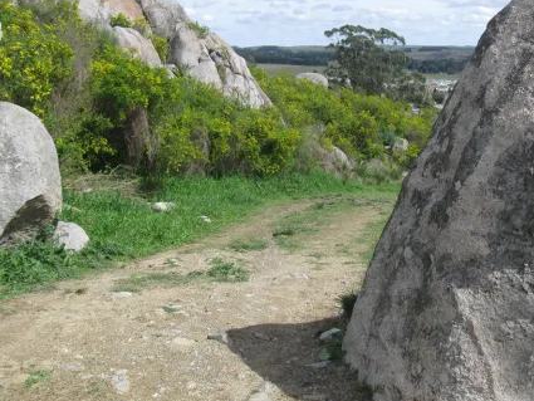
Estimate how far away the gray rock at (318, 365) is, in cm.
496.5
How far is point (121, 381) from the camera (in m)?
4.75
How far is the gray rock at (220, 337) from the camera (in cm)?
547.7
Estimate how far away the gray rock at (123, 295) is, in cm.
680.9
